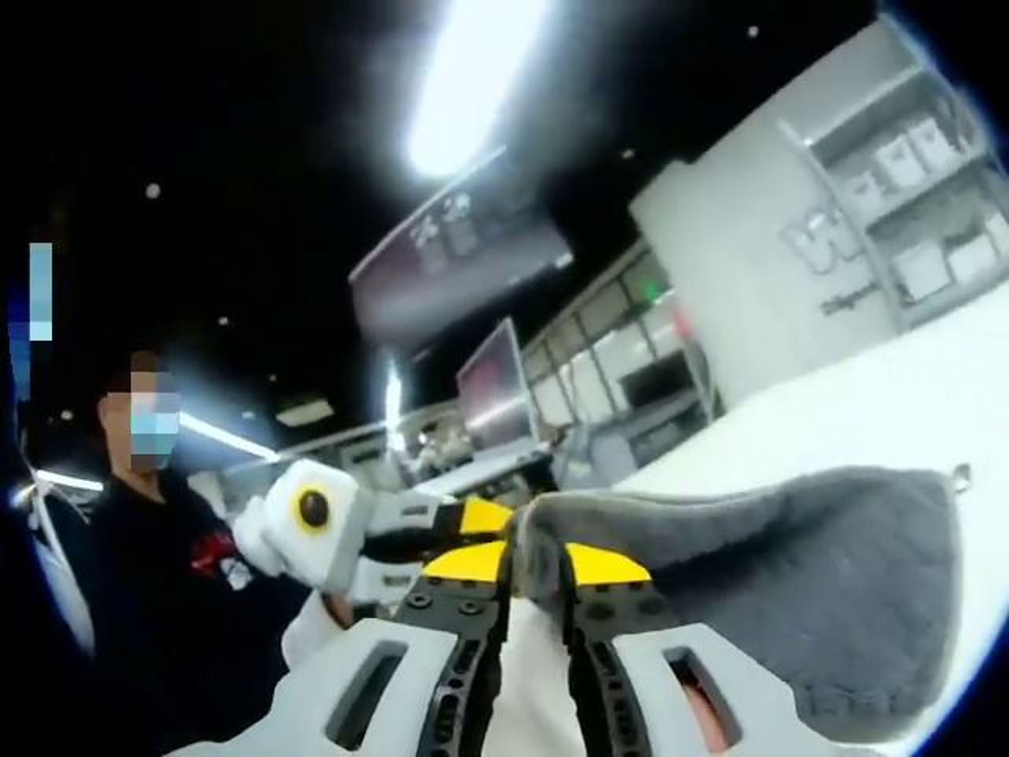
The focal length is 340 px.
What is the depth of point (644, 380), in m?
3.699
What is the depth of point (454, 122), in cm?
132.6
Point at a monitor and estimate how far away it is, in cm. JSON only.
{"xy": [495, 401], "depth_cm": 70.1}
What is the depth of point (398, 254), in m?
0.767
